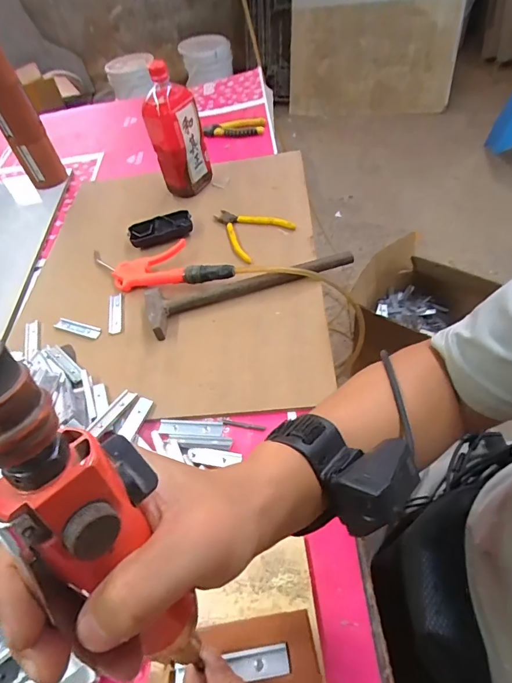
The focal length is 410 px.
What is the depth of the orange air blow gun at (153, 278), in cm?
65.1
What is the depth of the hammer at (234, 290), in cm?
61.5
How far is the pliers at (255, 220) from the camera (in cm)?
69.7
